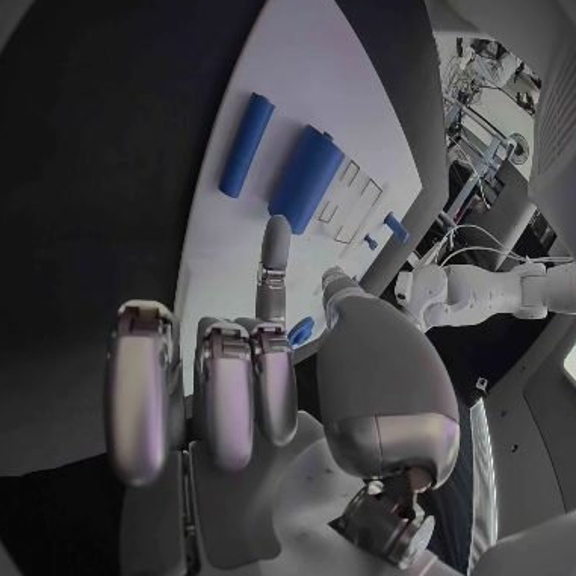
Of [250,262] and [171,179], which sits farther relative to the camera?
[250,262]

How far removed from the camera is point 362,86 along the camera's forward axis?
132mm

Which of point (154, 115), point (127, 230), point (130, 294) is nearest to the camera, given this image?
point (154, 115)

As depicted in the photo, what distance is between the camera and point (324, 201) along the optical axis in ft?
0.60

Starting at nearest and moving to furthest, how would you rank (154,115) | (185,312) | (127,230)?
(154,115) → (127,230) → (185,312)

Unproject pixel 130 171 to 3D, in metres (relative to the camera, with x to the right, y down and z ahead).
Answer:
(-0.086, -0.052, 0.085)

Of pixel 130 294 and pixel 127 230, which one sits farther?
pixel 130 294

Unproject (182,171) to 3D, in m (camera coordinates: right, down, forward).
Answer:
(-0.063, -0.056, 0.105)

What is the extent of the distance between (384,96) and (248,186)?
151 millimetres

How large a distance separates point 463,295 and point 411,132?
0.30 metres

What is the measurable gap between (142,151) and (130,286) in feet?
0.27

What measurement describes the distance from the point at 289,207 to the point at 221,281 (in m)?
0.08

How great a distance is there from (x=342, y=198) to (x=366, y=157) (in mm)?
50

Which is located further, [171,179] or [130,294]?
[130,294]

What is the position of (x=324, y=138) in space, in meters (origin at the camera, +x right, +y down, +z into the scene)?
(0.024, -0.080, 0.121)

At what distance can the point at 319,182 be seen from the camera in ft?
0.44

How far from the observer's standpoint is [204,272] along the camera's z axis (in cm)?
15.9

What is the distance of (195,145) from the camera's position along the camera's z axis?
0.332ft

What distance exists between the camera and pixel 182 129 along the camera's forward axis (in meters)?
0.09

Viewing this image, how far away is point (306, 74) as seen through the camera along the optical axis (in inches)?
4.13

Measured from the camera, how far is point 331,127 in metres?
0.14

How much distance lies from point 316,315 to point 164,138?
1.142ft

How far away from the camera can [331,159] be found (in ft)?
0.41
